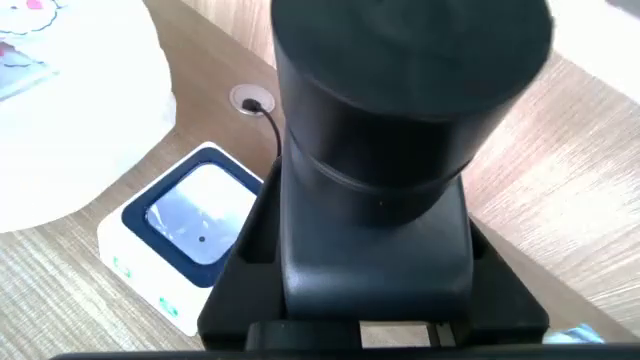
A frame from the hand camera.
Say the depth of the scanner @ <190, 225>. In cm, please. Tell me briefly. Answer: 23.2 cm, roughly.
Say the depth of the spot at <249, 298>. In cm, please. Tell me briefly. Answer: 7.5 cm, roughly.
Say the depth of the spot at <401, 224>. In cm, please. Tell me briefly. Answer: 6.8 cm, roughly.
